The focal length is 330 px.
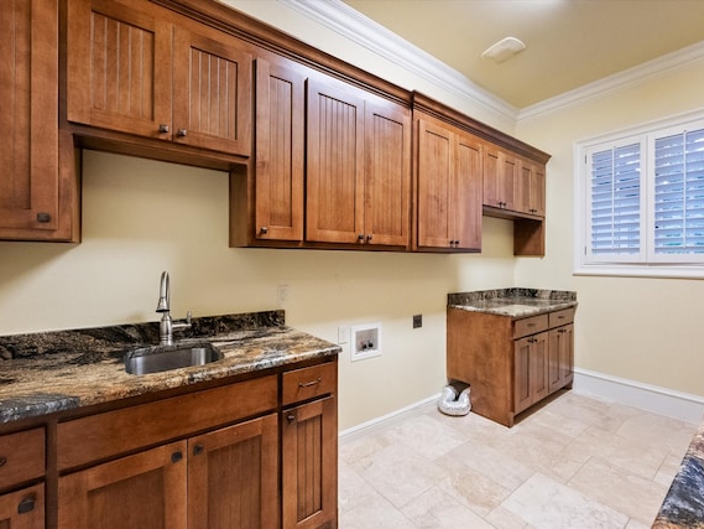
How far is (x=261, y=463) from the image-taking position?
139cm

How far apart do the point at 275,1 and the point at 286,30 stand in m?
0.16

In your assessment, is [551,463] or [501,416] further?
[501,416]

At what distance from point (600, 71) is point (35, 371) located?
14.2 feet

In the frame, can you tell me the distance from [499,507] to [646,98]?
348 cm

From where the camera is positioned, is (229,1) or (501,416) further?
(501,416)

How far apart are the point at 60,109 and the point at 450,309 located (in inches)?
112

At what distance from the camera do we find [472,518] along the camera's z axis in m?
1.70

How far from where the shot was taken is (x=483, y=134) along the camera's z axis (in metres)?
2.86

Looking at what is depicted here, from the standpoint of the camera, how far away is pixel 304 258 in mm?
2218

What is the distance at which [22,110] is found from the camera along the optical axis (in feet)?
3.98

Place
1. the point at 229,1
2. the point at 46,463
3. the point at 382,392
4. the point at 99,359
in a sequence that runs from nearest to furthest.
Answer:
the point at 46,463, the point at 99,359, the point at 229,1, the point at 382,392

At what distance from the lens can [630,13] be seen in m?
2.21

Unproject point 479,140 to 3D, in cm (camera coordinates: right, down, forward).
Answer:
(110, -106, 281)

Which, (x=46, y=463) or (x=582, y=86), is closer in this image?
(x=46, y=463)

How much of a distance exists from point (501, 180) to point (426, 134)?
102 centimetres

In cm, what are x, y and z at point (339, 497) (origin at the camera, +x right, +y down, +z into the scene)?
(-7, 132, 189)

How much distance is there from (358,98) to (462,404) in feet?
8.21

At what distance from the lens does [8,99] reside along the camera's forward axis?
1.19 meters

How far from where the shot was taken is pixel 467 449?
2.31 meters

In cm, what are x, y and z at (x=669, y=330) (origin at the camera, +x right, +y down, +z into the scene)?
(270, 56, 273)

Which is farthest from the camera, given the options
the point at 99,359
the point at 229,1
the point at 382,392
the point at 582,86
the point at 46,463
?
the point at 582,86

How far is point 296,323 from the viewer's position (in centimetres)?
217
